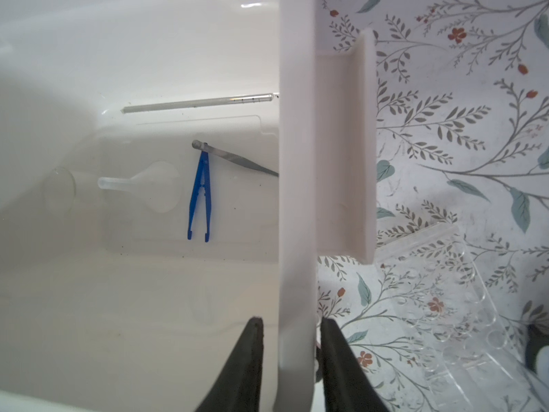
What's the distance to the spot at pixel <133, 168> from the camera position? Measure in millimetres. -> I'd say 310 millimetres.
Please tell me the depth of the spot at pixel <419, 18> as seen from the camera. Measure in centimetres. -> About 21.8 centimetres from the camera.
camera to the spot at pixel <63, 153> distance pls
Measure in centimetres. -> Approximately 28.6 centimetres.
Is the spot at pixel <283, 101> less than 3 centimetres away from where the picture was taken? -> Nope
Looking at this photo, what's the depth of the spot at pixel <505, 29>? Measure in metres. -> 0.198 metres from the camera.
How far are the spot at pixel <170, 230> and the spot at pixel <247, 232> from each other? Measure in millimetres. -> ~102 millimetres
